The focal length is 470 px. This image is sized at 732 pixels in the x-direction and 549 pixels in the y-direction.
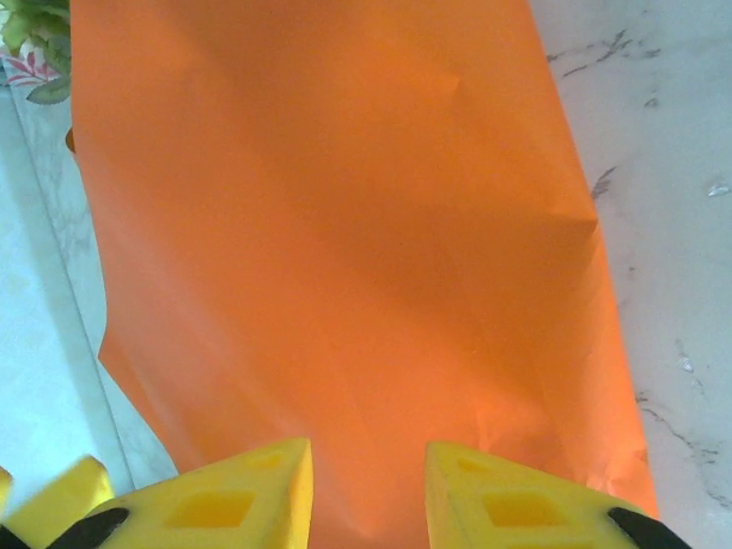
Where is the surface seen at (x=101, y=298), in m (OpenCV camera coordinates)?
(-0.254, 0.023, 0.448)

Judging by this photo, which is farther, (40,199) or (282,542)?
(40,199)

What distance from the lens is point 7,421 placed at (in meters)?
0.527

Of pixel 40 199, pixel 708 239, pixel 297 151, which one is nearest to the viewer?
pixel 708 239

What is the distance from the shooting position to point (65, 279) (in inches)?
23.05

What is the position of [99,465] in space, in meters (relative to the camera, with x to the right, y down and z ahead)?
(-0.162, 0.116, 0.282)

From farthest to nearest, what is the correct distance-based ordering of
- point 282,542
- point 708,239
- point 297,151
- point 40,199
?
point 40,199
point 297,151
point 708,239
point 282,542

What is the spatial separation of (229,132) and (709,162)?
4.86 inches

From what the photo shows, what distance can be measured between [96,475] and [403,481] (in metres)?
0.219

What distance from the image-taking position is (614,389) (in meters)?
0.115

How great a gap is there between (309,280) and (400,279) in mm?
31

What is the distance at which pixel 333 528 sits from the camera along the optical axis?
17.5cm

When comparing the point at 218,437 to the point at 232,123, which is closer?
the point at 232,123

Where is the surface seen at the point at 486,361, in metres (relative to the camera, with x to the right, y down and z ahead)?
(0.034, 0.025, 0.133)

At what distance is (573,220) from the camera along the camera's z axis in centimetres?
11.3

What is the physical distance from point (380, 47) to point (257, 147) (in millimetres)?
47

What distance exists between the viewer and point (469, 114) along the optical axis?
119mm

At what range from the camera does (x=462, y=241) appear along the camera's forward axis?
126 mm

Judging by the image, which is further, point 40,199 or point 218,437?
point 40,199

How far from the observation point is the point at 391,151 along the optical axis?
128 mm

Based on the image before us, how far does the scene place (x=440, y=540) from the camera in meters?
0.076

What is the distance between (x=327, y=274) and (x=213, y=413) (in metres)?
0.112
